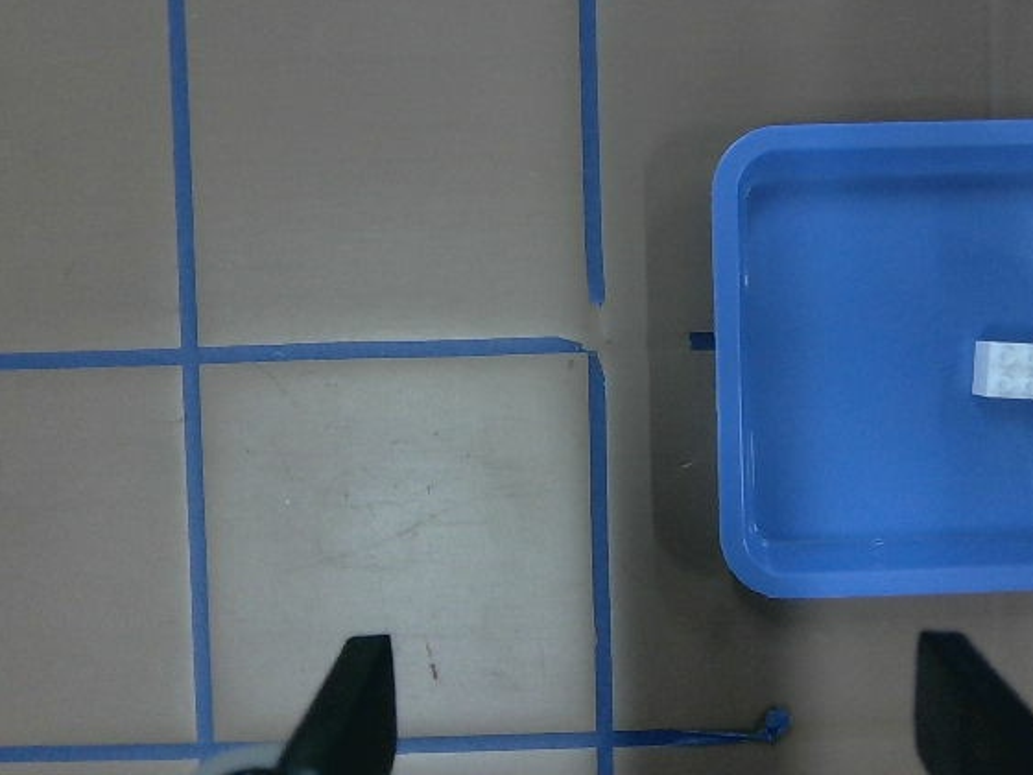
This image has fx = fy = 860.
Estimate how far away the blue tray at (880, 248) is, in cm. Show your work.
Actual size ~ 26.2 cm
Edge pixels: (944, 124), (954, 591)
Apparent size = sqrt((954 - 944)**2 + (591 - 124)**2) = 467 px
Distance from the camera = focal length * actual size / apparent size = 860 * 26.2 / 467 = 48.2 cm
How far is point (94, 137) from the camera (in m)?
0.503
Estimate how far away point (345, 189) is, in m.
0.505
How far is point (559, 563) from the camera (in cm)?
51.3
